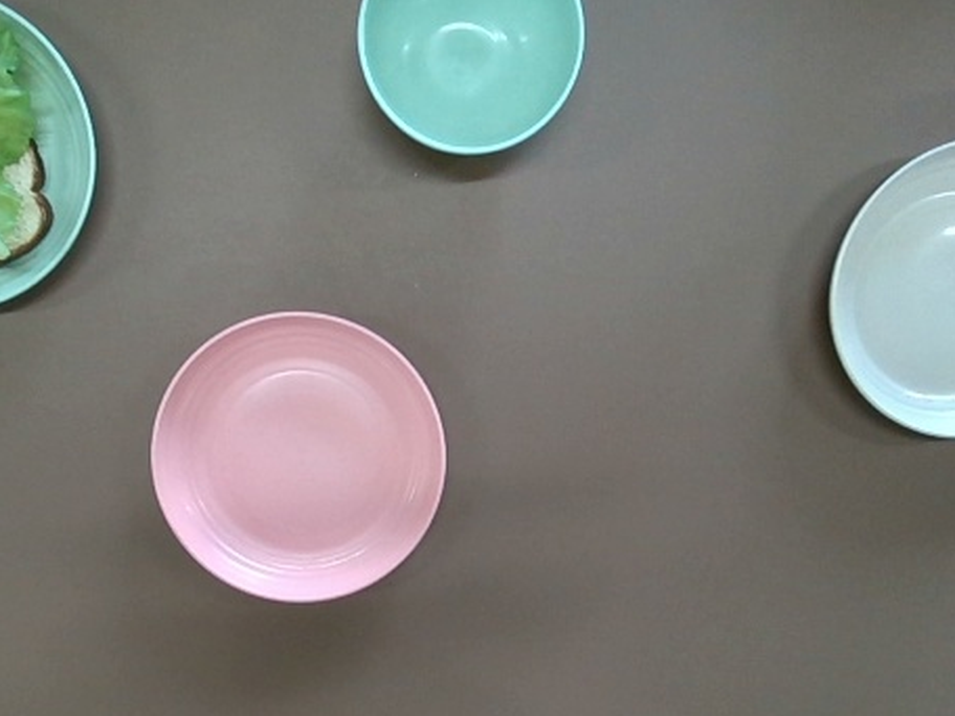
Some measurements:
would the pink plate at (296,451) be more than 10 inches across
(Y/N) N
